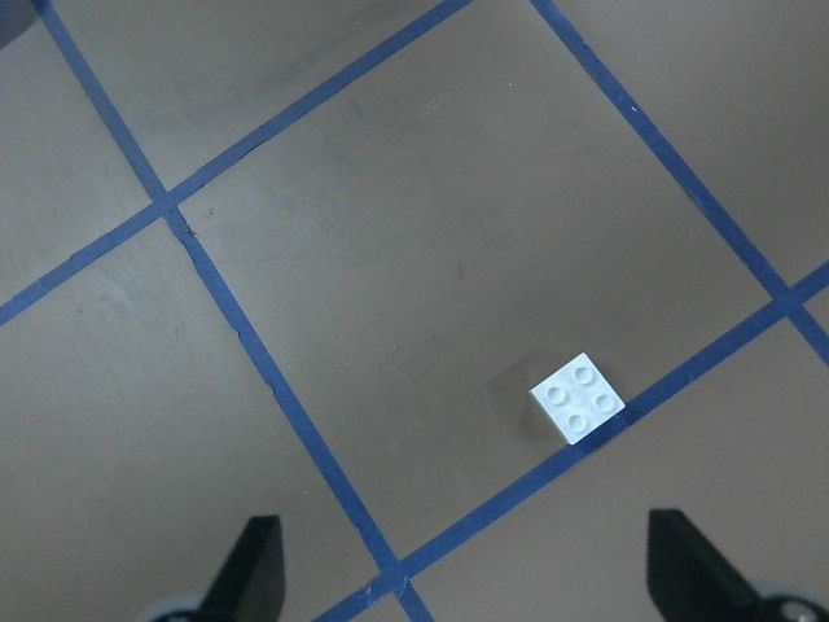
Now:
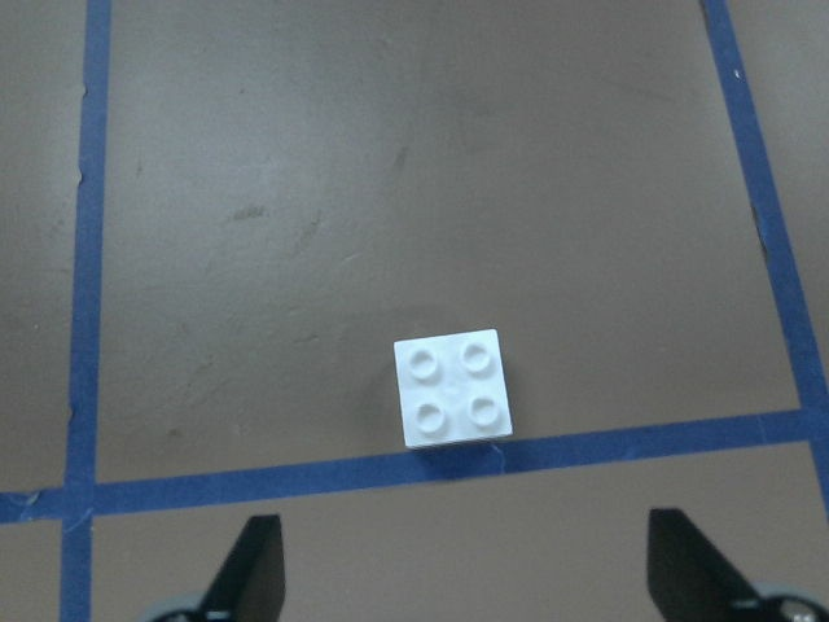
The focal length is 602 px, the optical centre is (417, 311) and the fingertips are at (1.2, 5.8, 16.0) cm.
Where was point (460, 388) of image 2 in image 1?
[583, 396]
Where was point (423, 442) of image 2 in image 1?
[579, 437]
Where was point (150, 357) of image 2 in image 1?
[384, 472]
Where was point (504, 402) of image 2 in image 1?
[612, 391]
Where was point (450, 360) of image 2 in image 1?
[569, 384]
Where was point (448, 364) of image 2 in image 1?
[569, 387]
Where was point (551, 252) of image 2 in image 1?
[582, 281]
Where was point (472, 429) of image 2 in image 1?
[603, 416]
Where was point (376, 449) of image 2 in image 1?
[547, 454]
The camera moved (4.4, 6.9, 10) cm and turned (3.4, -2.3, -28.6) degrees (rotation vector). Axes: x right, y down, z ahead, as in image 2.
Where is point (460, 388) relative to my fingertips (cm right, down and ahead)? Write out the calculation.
Match in image 1: (583, 396)
Lens distortion: small
Without the rotation = (583, 396) rotated by (-3.4, 2.3, 28.6) degrees = (539, 510)
Parallax in y = 510 - 388 = 122 px
Pixels from centre = 510 - 311 = 199 px
Depth = (focal length * move down - pixels from centre * move ahead) / parallax = (602 * 6.9 - 199 * 10) / 122 = (4153.8 - 1990) / 122 = 2163.8 / 122 = 17.7 cm
Right of the camera = (x - centre x) * depth / focal length = (460 - 417) * 17.7 / 602 = 1.3 cm
Down from the camera = (y - centre y) * depth / focal length = (388 - 311) * 17.7 / 602 = 2.3 cm
Offset = (right, down, depth) - fingertips = (1.3, 2.3, 17.7) - (1.2, 5.8, 16.0) = (0.1, -3.5, 1.7) cm
Between the fingers? no
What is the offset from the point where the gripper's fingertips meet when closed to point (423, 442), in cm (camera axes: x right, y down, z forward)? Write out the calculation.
Match in image 1: (579, 437)
Lens distortion: small
Without the rotation = (579, 437) rotated by (-3.4, 2.3, 28.6) degrees = (516, 545)
Parallax in y = 545 - 442 = 103 px
Pixels from centre = 545 - 311 = 234 px
Depth = (focal length * move down - pixels from centre * move ahead) / parallax = (602 * 6.9 - 234 * 10) / 103 = (4153.8 - 2340) / 103 = 1813.8 / 103 = 17.6 cm
Right of the camera = (x - centre x) * depth / focal length = (423 - 417) * 17.6 / 602 = 0.2 cm
Down from the camera = (y - centre y) * depth / focal length = (442 - 311) * 17.6 / 602 = 3.8 cm
Offset = (right, down, depth) - fingertips = (0.2, 3.8, 17.6) - (1.2, 5.8, 16.0) = (-1.0, -2.0, 1.6) cm
Between the fingers? no
